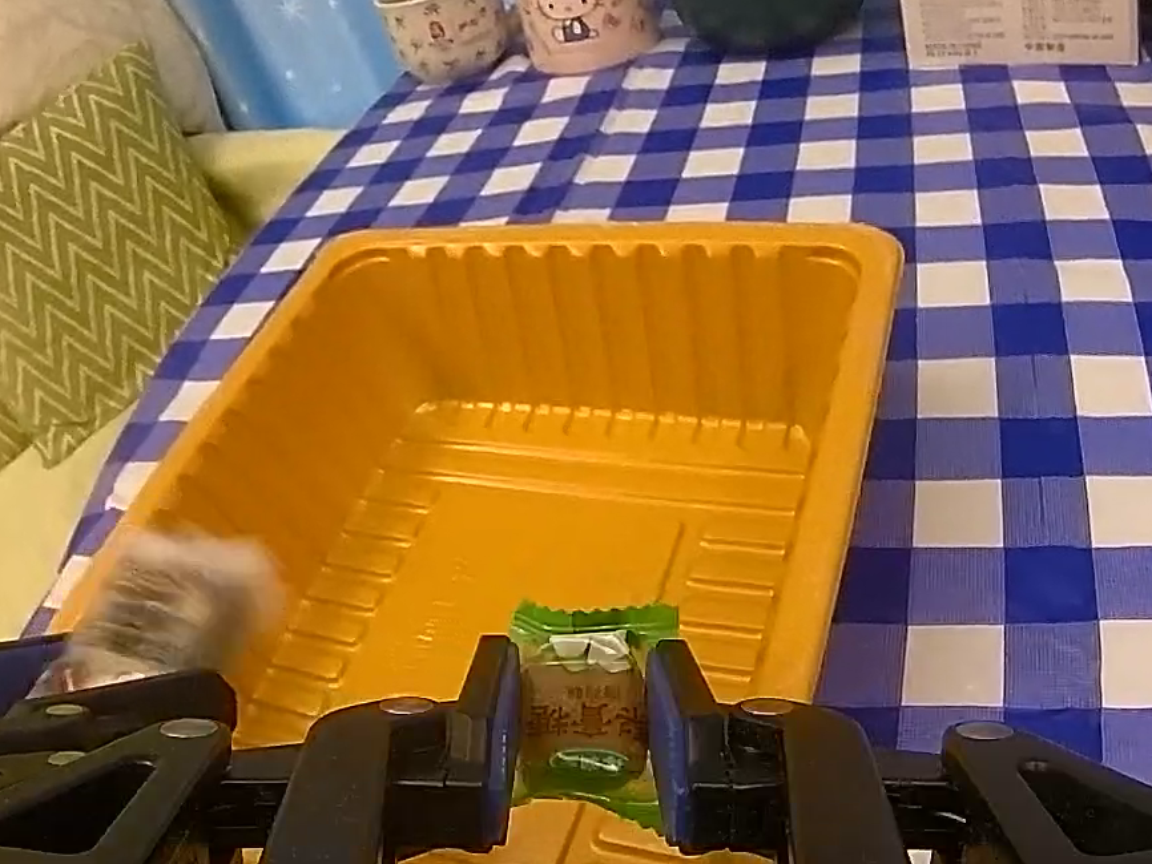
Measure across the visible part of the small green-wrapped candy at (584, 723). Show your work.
Actual size ≈ 2.7 cm
Endpoints: (577, 799), (596, 609)
Apparent size = √((596 − 577)² + (799 − 609)²) = 191 px
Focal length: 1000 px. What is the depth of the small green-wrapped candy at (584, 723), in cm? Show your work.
Distance = focal length × actual size / apparent size = 1000 × 2.7 / 191 = 14.1 cm
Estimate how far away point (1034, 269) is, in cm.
35.8
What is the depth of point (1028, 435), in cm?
30.6
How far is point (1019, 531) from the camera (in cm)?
28.2
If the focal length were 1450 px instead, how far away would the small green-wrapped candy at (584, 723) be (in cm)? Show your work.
Distance = focal length × actual size / apparent size = 1450 × 2.7 / 191 = 20.5 cm
